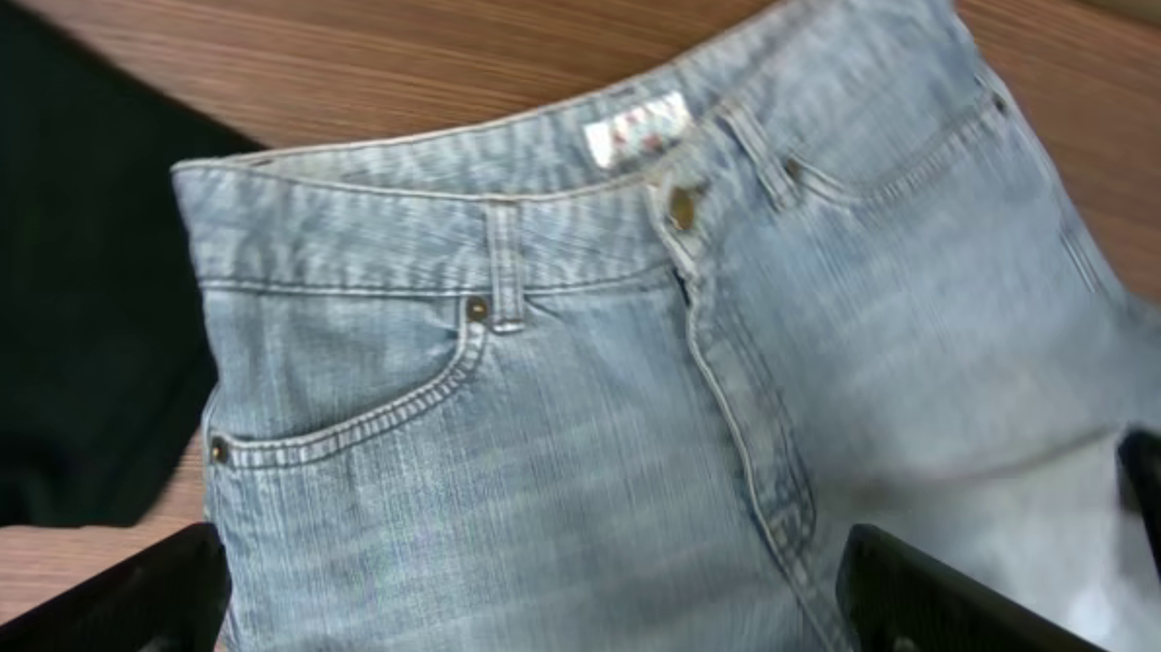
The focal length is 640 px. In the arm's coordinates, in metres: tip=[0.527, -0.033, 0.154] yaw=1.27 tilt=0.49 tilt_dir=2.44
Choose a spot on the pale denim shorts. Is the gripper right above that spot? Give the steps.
Pale denim shorts: pixel (665, 357)
Where the gripper would land: (453, 416)
Offset right in the image ~ 0.090 m
Offset up in the image ~ 0.023 m
Image right, in the arm's axes = (cos(yaw), sin(yaw)) = (cos(1.27), sin(1.27)) = (0.296, 0.955)
Image up, in the arm's axes = (-sin(yaw), cos(yaw)) = (-0.955, 0.296)
Move = offset right * image right + offset up * image up = 0.090 * (0.296, 0.955) + 0.023 * (-0.955, 0.296) = (0.005, 0.093) m
New position = tip + move = (0.527, -0.033) + (0.005, 0.093) = (0.532, 0.060) m
Distance to move = sqrt(0.005**2 + 0.093**2) = 0.093 m
Lined up (within 0.02 m)? 0.093 >= 0.02, so no
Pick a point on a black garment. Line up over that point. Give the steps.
Black garment: pixel (67, 376)
Where the gripper would land: (453, 416)
Offset right in the image ~ -0.138 m
Offset up in the image ~ 0.015 m
Image right, in the arm's axes = (cos(yaw), sin(yaw)) = (cos(1.27), sin(1.27)) = (0.296, 0.955)
Image up, in the arm's axes = (-sin(yaw), cos(yaw)) = (-0.955, 0.296)
Move = offset right * image right + offset up * image up = -0.138 * (0.296, 0.955) + 0.015 * (-0.955, 0.296) = (-0.055, -0.127) m
New position = tip + move = (0.527, -0.033) + (-0.055, -0.127) = (0.472, -0.160) m
Distance to move = sqrt((-0.055)**2 + (-0.127)**2) = 0.138 m
Lined up before moving (within 0.02 m)? 0.138 >= 0.02, so no
